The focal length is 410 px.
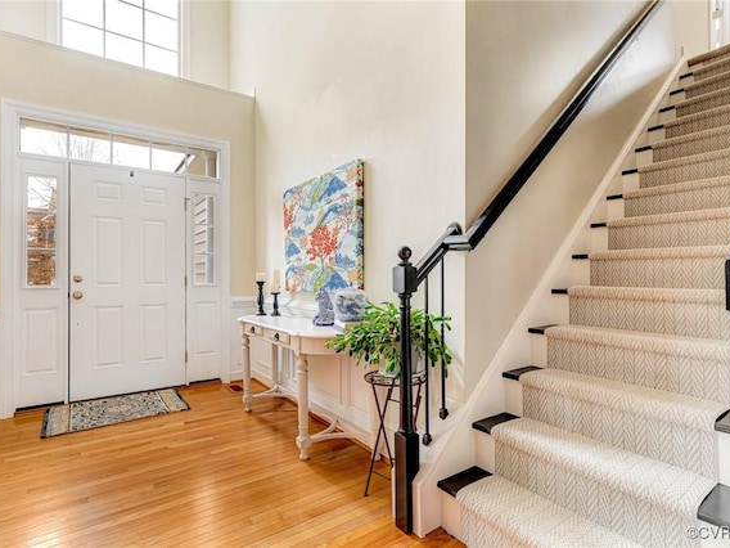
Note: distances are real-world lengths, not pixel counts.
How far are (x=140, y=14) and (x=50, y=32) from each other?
930 millimetres

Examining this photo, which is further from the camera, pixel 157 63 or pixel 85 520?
pixel 157 63

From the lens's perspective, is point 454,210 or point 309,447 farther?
point 309,447

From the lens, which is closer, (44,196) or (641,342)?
(641,342)

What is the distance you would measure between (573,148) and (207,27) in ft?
14.3

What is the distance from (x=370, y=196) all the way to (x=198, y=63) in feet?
11.4

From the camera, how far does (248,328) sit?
320 cm

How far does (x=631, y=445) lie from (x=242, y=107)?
164 inches

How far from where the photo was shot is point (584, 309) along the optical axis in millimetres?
2148

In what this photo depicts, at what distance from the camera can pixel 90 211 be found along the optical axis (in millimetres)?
3395

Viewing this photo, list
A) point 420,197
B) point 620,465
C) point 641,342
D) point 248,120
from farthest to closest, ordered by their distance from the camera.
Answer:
point 248,120, point 420,197, point 641,342, point 620,465

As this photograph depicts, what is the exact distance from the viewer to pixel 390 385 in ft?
6.25

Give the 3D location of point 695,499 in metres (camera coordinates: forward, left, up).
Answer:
(1.20, -0.95, -0.65)

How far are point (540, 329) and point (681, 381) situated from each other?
1.95 feet

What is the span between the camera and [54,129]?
3.31 meters

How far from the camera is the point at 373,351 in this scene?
1.88 meters

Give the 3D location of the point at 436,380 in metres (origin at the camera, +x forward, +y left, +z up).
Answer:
(2.05, -0.36, -0.53)

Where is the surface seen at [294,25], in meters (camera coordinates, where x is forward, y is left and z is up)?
(3.34, 0.58, 2.05)

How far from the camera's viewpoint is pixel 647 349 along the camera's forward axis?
1688 mm

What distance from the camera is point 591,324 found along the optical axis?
2119 millimetres

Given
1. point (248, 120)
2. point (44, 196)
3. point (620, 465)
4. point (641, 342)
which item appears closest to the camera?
point (620, 465)

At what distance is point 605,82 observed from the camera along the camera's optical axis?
2605 millimetres

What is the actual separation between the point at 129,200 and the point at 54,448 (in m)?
2.06
